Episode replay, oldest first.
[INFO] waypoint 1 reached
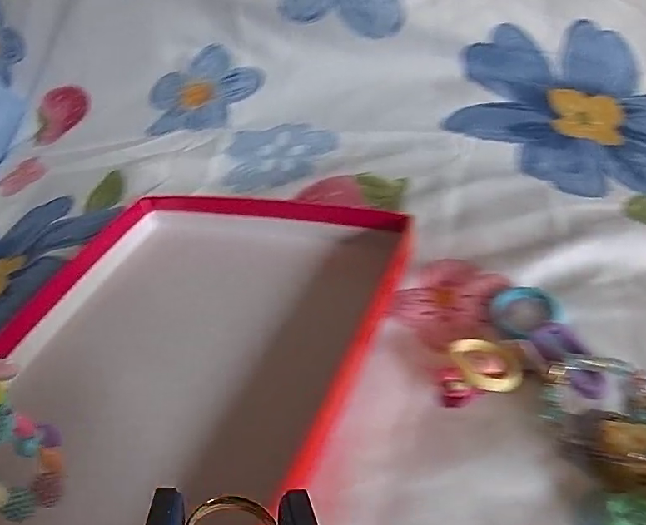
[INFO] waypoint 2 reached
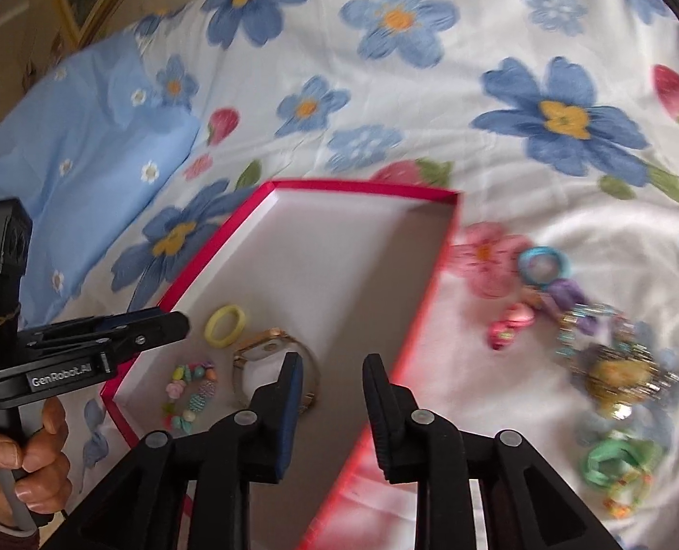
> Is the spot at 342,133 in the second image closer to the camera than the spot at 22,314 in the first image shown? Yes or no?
No.
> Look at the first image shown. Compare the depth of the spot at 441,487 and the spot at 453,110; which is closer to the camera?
spot at 441,487
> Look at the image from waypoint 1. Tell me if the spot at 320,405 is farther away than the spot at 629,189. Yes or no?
No.
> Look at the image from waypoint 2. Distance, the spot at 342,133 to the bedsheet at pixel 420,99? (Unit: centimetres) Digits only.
13.6
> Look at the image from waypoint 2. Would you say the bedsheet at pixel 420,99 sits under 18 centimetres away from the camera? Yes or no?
No.
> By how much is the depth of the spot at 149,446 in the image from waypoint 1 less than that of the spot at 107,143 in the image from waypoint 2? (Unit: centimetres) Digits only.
28.9
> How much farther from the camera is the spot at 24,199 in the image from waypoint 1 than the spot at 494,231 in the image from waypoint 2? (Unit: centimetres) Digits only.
31.7
